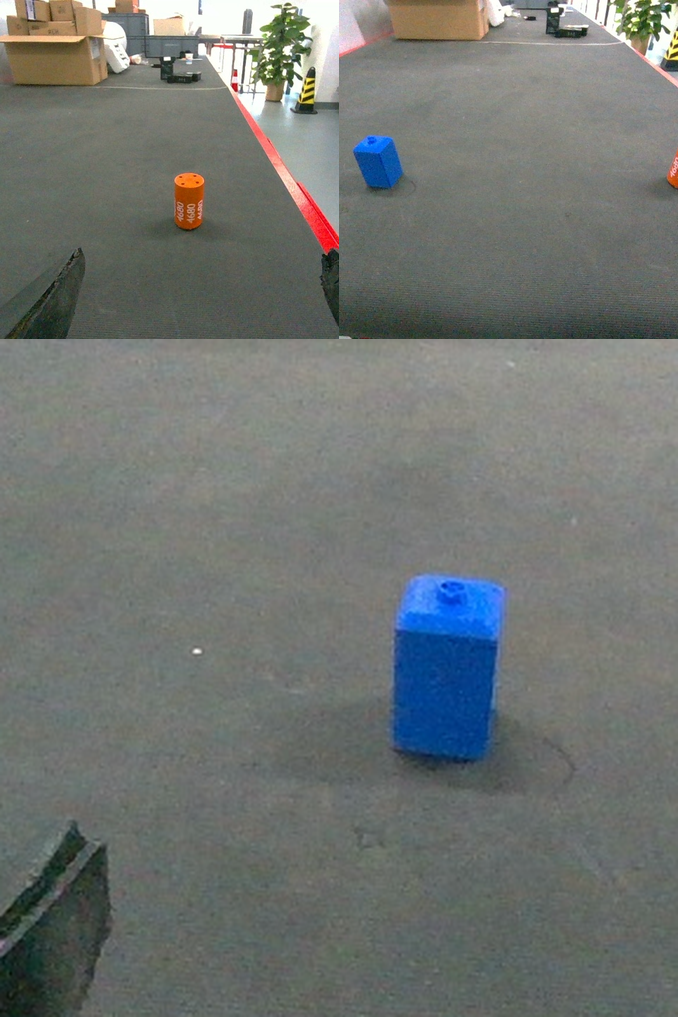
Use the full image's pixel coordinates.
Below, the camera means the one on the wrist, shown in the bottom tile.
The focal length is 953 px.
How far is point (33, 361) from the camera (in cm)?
96.8
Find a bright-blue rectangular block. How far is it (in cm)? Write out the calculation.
Position in the image: (449, 671)
Edges: (434, 758), (454, 576)
Size in the image = sqrt((454 - 434)^2 + (758 - 576)^2) = 183 px
Actual size: about 8.5 cm
Distance = focal length * actual size / size in the image = 953 * 8.5 / 183 = 44.3 cm
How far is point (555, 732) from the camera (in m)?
0.461
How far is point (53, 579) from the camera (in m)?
0.576
